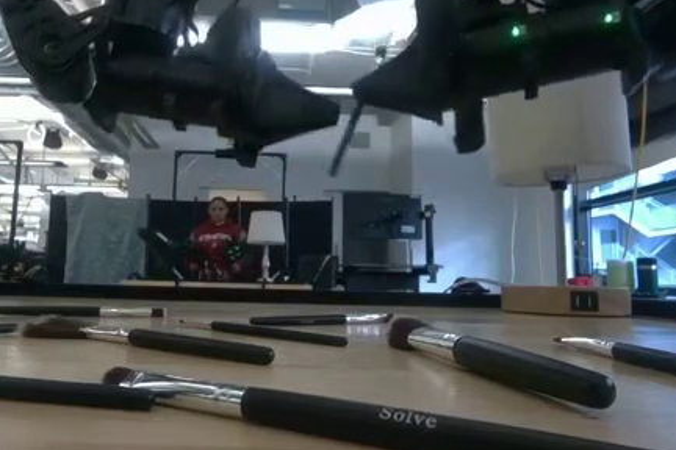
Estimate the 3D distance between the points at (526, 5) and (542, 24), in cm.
2.6
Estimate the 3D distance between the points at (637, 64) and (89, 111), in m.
0.420
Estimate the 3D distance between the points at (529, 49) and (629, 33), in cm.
6.2
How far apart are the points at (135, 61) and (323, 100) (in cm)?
16.3
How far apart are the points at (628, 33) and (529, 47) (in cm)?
6.1
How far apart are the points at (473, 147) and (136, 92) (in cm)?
30.9
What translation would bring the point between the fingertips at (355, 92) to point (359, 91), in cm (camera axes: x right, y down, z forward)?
0.1, 0.2, -1.3
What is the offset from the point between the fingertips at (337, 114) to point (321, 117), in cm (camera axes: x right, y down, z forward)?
-1.4, 0.5, -0.9
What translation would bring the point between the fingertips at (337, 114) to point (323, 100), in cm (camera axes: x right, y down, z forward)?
-1.3, -0.9, -1.1
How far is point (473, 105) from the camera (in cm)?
42.2
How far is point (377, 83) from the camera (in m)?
0.436
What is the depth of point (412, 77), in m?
0.410
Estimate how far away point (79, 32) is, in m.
0.416
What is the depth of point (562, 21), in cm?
36.6
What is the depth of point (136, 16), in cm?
44.0
